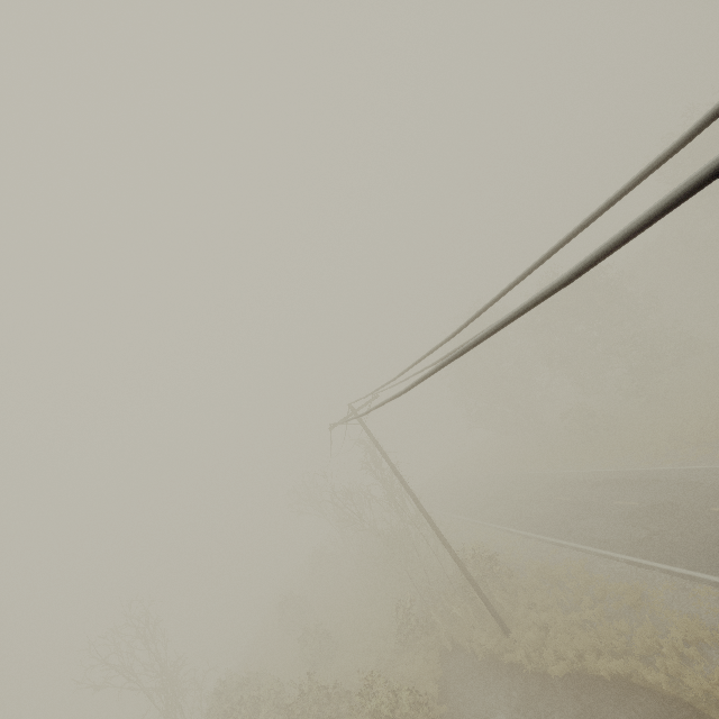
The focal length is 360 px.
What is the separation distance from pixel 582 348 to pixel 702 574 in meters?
24.5

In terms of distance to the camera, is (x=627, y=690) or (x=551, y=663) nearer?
(x=627, y=690)

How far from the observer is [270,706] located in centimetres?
1698

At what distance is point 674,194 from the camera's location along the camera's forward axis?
5.36 feet

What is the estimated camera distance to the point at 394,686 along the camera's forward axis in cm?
1394

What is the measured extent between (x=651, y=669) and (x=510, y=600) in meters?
7.00

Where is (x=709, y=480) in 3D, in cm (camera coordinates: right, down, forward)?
(1664, 574, 1709)

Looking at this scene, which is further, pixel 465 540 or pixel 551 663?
pixel 465 540

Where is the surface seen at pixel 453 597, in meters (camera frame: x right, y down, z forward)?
(5.04, 12.75, 19.30)

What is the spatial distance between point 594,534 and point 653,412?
52.0ft

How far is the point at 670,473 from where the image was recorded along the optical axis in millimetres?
19578

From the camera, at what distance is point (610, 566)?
16.0 meters

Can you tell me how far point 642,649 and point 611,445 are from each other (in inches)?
795

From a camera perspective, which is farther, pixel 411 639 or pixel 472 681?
pixel 411 639

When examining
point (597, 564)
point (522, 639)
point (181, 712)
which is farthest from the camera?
point (181, 712)

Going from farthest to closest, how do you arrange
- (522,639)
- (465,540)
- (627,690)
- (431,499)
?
(431,499)
(465,540)
(522,639)
(627,690)

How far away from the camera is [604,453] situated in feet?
89.6

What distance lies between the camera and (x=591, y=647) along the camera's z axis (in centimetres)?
1290

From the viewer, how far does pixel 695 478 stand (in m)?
17.9

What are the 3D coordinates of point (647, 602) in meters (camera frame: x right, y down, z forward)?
(10.56, 8.91, 13.17)

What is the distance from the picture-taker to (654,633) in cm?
1200
